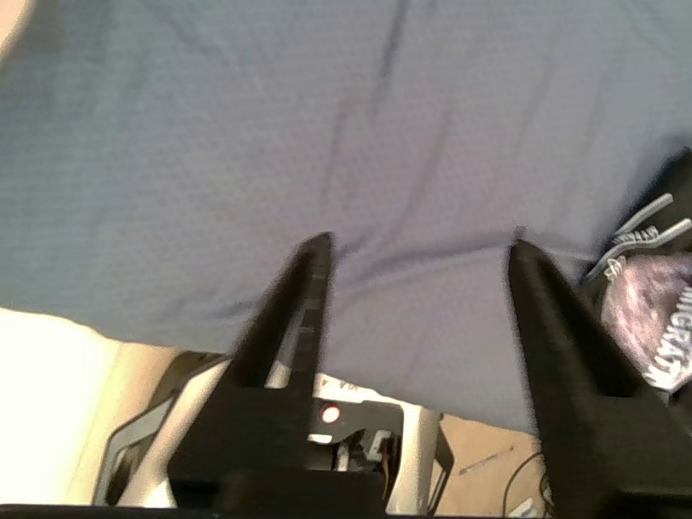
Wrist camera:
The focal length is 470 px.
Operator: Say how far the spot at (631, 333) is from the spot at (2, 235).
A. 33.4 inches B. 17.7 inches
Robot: B
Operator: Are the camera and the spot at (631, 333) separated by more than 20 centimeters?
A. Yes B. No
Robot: A
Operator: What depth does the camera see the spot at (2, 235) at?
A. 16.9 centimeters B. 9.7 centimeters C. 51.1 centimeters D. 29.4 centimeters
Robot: D
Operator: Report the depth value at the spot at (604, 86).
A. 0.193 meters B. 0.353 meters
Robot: B
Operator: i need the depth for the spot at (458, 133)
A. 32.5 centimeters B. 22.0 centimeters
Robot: A
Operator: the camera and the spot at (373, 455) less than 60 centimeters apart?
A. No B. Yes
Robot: A
